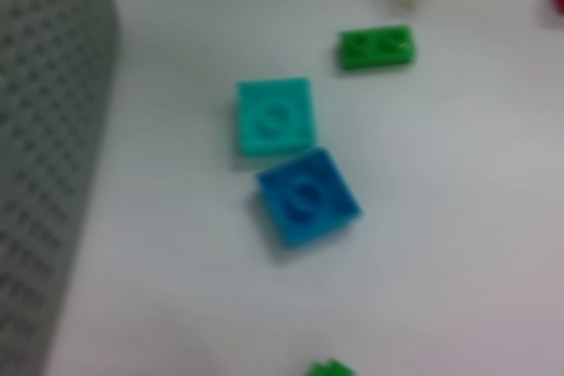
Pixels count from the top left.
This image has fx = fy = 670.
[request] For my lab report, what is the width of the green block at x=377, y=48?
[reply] 1.8 centimetres.
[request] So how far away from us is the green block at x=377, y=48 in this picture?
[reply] 30.0 centimetres.
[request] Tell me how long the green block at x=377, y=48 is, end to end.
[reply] 3.3 centimetres.
